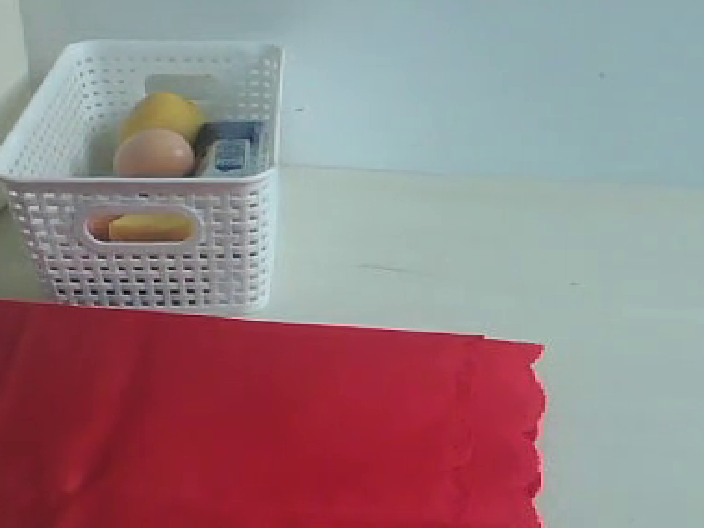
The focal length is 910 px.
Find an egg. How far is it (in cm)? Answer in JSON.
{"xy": [158, 152], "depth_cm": 57.6}
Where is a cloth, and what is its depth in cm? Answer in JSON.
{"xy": [178, 471], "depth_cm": 41.7}
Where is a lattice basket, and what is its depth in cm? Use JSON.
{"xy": [225, 251], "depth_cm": 50.0}
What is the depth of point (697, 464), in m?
0.438
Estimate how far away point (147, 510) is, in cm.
39.9
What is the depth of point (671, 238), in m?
0.610
